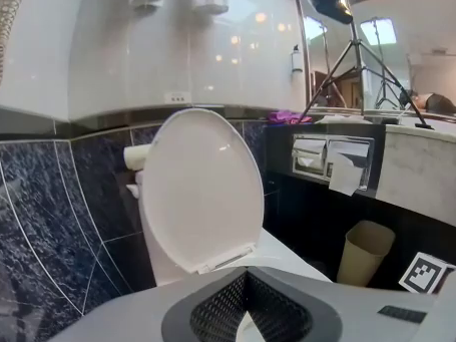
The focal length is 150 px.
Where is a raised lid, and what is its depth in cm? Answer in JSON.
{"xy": [203, 186], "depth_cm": 41.4}
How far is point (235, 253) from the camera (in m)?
0.44
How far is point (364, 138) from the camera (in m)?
0.37
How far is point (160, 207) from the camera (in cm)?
35.1
